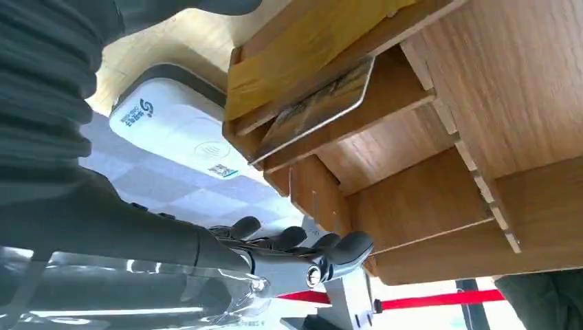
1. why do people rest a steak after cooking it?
so it keeps more of its juices
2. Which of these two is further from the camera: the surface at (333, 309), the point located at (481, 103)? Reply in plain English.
The surface at (333, 309) is deeper.
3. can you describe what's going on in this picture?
a dark robotic arm and hand with black fingers reaches in from the left, next to a brown wooden shelf unit with open compartments. a white device with rounded corners and blue markings sits nearby, and a red strip runs along the bottom. the view looks tilted.
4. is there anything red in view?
yes, a red strip near the bottom
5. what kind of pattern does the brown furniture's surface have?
it has a wood grain pattern with fine streaks running along the panels.
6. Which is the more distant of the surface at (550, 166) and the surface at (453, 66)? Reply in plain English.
Farther: the surface at (550, 166)
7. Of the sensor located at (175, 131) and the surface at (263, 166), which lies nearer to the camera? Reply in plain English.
That would be the surface at (263, 166).
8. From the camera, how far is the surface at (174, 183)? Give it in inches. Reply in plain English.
82.3 inches from the camera.
